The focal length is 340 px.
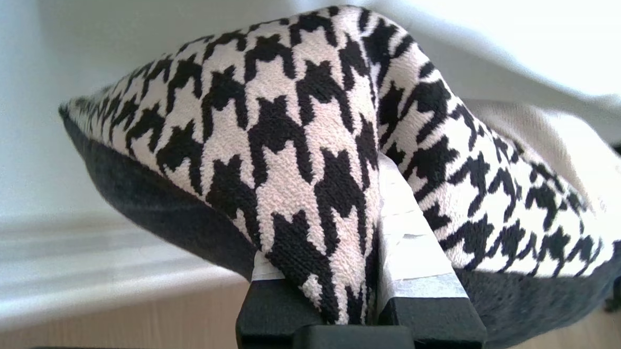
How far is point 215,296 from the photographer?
55.2cm

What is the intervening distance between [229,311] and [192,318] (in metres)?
0.06

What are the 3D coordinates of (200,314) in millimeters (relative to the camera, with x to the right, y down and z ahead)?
(-172, 219, 530)

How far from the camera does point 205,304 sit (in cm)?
53.9

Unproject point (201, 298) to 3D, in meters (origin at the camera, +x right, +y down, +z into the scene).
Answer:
(-0.172, 0.197, 0.538)

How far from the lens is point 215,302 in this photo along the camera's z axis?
54.9 cm

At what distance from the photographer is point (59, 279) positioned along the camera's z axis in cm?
38.6

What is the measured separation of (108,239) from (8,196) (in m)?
0.11

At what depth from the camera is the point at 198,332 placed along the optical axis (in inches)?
20.56

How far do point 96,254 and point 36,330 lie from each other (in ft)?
0.39

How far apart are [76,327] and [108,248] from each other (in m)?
0.12

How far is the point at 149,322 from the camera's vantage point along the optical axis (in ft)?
1.60

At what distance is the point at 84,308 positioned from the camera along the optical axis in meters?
0.41

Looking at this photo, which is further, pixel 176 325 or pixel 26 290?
pixel 176 325

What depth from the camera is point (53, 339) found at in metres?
0.42

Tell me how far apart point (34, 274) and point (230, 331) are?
0.942 ft

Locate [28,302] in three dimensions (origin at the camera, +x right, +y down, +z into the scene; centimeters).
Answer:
(-30.3, 13.8, 36.5)

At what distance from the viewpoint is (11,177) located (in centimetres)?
37.6

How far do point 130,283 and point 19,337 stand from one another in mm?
135
